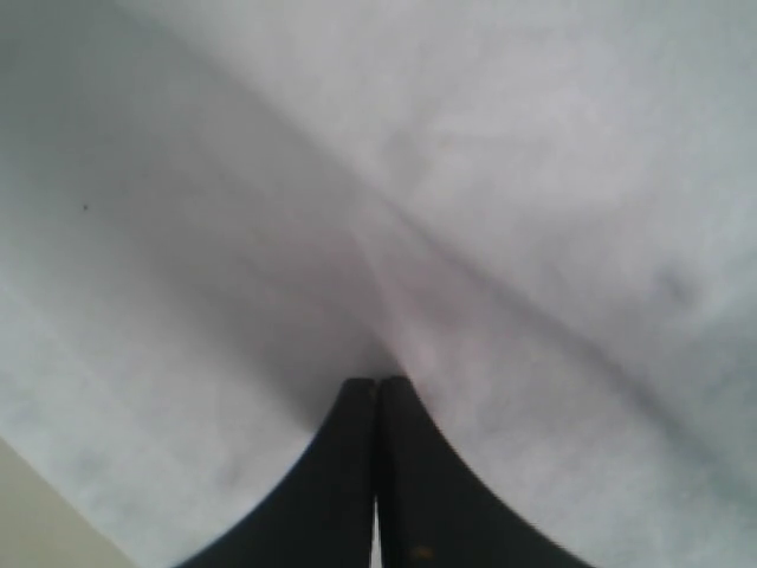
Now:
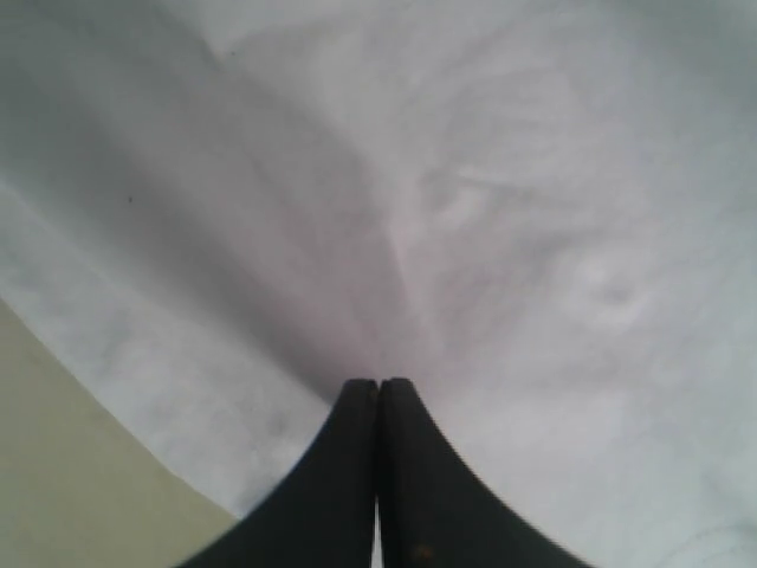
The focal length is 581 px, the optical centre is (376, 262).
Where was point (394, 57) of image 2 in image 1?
out of view
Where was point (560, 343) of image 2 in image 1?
[668, 353]
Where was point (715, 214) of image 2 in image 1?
out of view
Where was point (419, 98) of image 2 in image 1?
out of view
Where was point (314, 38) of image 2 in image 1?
out of view
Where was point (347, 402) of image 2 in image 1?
on the gripper
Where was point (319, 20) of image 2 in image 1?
out of view
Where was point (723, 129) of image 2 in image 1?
out of view
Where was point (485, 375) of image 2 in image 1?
[540, 402]
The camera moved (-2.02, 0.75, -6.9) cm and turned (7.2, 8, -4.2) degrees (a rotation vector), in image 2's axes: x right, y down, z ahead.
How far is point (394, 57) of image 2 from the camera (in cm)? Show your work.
Same point in image 1: out of view, so can't triangulate
Depth: about 17.5 cm
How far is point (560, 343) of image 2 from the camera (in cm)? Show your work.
Same point in image 1: (668, 353)
Lens distortion: small
Without the rotation = (668, 353) rotated by (-7.2, -8, 4.2) degrees = (570, 440)
Shift in y = 440 - 343 = 97 px
Pixels from centre = 440 - 262 = 178 px
Depth = (focal length * move down - pixels from centre * move ahead) / shift = (581 * 0.75 - 178 * (-6.9)) / 97 = (435.75 - (-1228.2)) / 97 = 1663.95 / 97 = 17.2 cm
